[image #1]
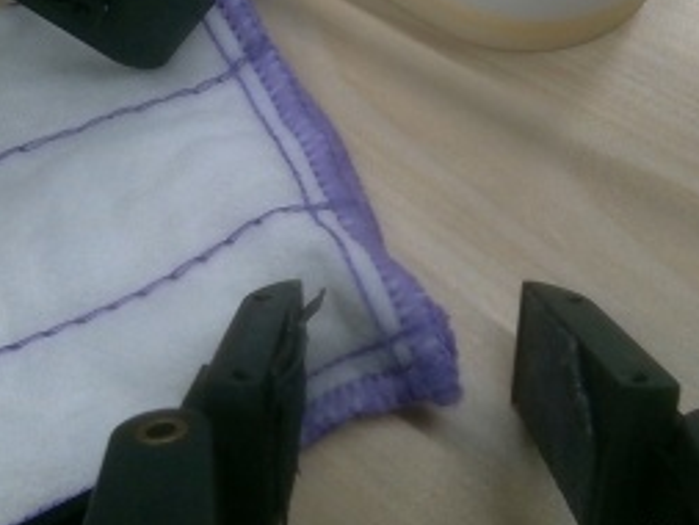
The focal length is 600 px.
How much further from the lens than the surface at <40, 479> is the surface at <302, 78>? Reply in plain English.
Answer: Along the optical axis, the surface at <302, 78> is offset behind the surface at <40, 479> by 0.033 m.
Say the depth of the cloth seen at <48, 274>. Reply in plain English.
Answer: In camera coordinates, the cloth seen at <48, 274> has a depth of 0.128 m.
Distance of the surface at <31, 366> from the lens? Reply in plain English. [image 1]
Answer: Relative to the camera, the surface at <31, 366> sits at a depth of 0.120 m.
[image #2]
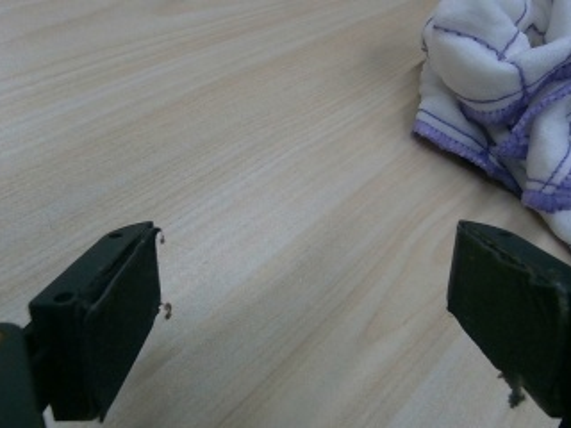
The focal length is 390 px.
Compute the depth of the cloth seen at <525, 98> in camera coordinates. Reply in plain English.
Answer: The camera is separated from the cloth seen at <525, 98> by 0.168 m.
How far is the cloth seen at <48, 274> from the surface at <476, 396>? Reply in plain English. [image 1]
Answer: The 3D distance between the cloth seen at <48, 274> and the surface at <476, 396> comes to 0.092 m.
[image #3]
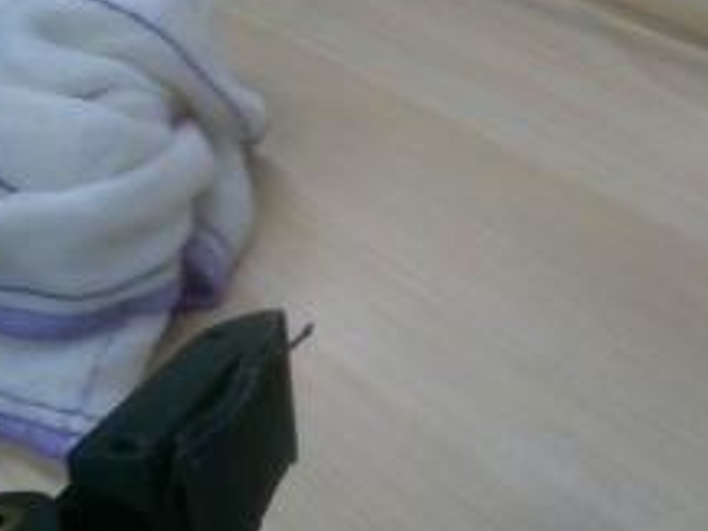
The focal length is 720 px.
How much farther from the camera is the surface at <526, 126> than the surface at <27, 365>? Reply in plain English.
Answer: Measured from the camera, the surface at <526, 126> sits behind the surface at <27, 365> by 0.029 m.
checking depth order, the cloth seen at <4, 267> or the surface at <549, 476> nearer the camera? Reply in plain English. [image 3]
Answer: Comparing the cloth seen at <4, 267> and the surface at <549, 476>, the smaller distance from the camera belongs to the surface at <549, 476>.
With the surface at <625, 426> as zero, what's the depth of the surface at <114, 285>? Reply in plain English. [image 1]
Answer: Depth-wise, the surface at <114, 285> exceeds the surface at <625, 426> by 0.061 m.
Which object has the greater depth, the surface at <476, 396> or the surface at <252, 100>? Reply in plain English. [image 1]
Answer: Checking the surface at <476, 396> against the surface at <252, 100>, the farther from the camera turns out to be the surface at <252, 100>.
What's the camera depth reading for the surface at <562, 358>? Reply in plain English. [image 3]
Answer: Along the camera's viewing axis, the surface at <562, 358> is 0.161 m out.
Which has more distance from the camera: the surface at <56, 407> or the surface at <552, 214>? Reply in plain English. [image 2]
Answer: Checking the surface at <552, 214> against the surface at <56, 407>, the farther from the camera turns out to be the surface at <552, 214>.
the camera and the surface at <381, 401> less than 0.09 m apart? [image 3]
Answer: No
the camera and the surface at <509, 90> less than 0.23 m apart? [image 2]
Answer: Yes
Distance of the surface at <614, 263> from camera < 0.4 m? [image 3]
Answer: Yes
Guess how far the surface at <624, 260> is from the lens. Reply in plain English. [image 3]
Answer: The surface at <624, 260> lies at roughly 0.174 m from the camera.
